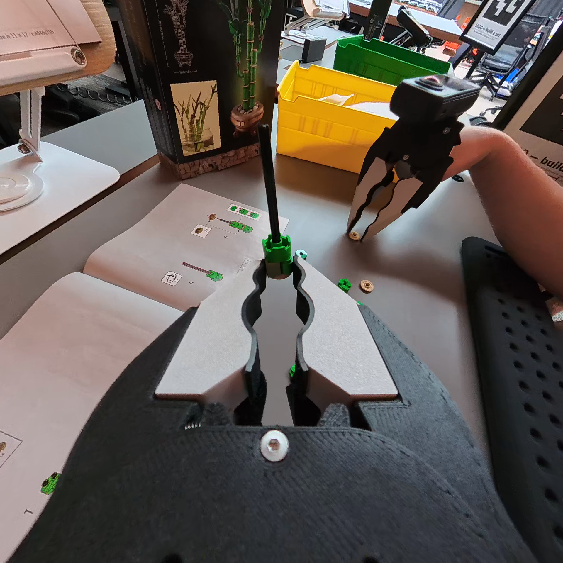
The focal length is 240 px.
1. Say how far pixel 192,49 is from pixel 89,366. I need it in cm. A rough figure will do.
35 centimeters
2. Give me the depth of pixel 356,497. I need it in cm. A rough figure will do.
4 centimeters
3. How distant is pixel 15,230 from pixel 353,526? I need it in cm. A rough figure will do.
39 centimeters
